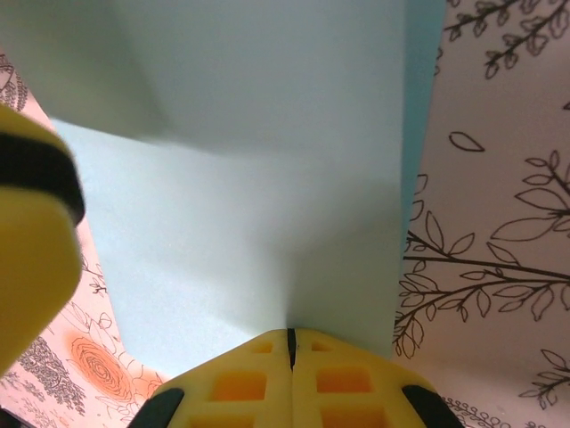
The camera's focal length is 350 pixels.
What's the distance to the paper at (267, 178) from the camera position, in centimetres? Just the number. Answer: 7.5
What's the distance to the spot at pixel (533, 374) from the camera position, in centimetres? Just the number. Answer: 6.8
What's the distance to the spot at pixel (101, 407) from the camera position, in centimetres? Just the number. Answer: 18.0
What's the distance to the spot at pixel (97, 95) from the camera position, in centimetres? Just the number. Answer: 8.5
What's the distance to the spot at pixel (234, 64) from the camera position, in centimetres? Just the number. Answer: 6.8
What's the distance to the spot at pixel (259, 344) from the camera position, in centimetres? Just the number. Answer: 8.0
